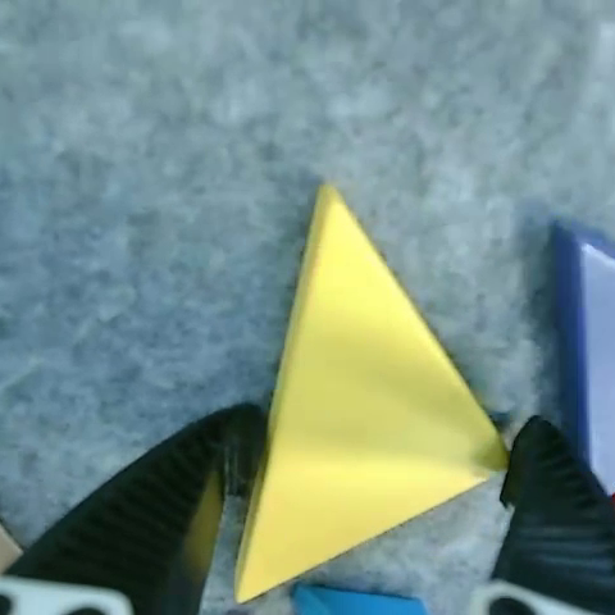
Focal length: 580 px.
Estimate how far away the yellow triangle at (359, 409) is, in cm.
11.2
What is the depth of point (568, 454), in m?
0.10
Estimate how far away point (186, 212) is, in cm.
9.1
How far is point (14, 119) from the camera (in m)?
0.08
